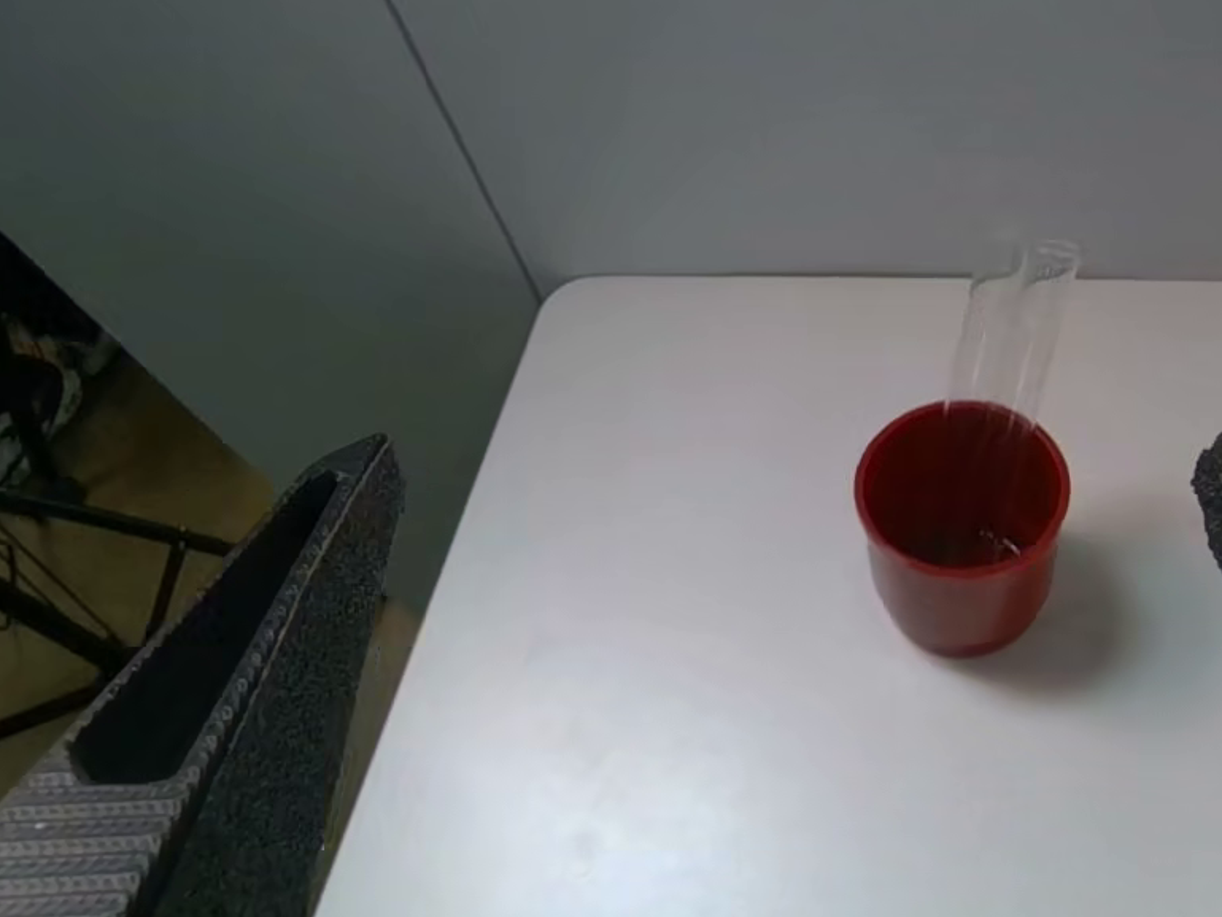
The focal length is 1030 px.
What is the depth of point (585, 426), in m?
0.576
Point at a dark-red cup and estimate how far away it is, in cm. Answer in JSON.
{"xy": [960, 488], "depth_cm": 46.5}
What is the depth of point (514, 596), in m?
0.526
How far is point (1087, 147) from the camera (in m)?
0.484
